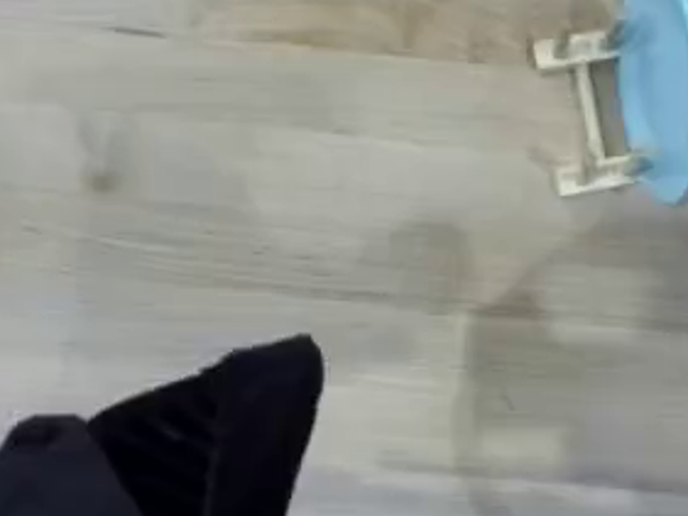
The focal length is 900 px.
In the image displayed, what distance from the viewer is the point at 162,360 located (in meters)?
0.518

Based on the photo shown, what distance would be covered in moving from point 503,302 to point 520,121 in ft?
0.327

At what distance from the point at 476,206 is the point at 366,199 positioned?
0.060 m

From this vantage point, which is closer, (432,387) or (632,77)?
(632,77)

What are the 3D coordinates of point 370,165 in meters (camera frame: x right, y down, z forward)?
(0.016, -0.051, 0.499)

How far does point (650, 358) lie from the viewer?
0.466 metres

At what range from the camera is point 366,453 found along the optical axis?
494 millimetres

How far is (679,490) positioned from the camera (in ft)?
1.509

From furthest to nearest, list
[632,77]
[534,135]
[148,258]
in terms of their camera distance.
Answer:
[148,258], [534,135], [632,77]

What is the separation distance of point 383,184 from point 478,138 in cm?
5.8

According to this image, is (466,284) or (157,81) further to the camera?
(157,81)

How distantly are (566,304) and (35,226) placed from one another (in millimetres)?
294

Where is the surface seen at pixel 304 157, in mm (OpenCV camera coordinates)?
(-20, -55, 506)

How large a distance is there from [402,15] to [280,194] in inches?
4.67

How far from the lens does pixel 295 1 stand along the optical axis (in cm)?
51.0

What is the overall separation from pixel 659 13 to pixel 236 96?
234 millimetres

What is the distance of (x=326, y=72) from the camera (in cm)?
50.5

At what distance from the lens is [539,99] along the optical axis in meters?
0.482

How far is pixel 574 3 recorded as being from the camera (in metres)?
0.480

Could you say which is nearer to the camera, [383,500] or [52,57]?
[383,500]

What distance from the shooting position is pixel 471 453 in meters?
0.483

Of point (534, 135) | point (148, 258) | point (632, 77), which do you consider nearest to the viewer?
point (632, 77)

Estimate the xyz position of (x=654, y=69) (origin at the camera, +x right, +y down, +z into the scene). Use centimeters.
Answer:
(14.8, -9.2, 41.5)
